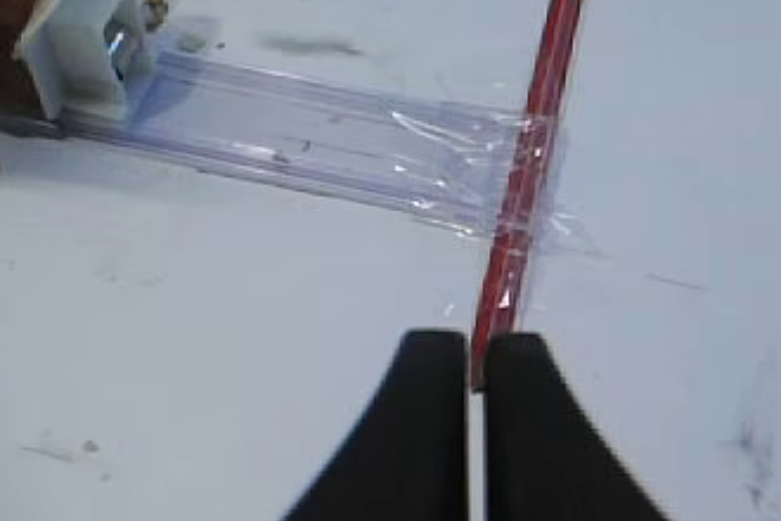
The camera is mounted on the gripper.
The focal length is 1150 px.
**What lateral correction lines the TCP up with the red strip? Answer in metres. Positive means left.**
-0.025

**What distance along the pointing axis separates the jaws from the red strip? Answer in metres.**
0.239

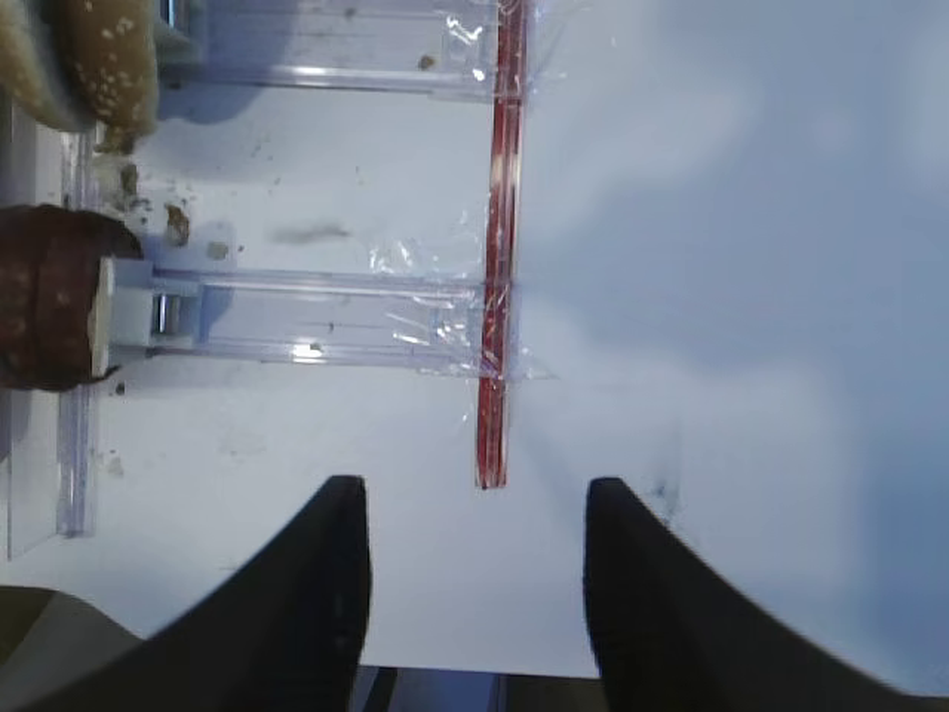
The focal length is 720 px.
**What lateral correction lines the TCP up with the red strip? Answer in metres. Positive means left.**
-0.009

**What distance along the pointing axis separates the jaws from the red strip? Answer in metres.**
0.172

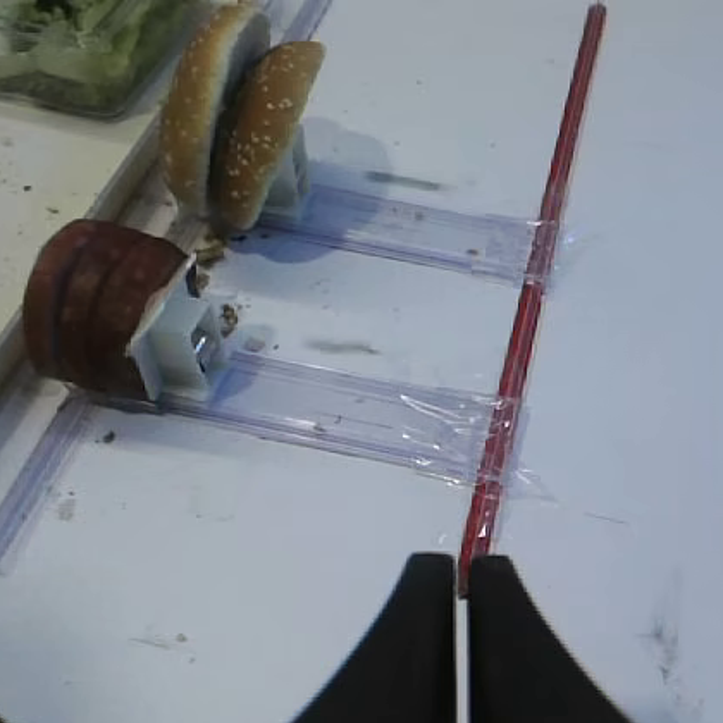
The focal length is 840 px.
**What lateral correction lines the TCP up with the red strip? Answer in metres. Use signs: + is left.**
-0.025

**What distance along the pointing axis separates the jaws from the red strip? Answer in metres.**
0.240

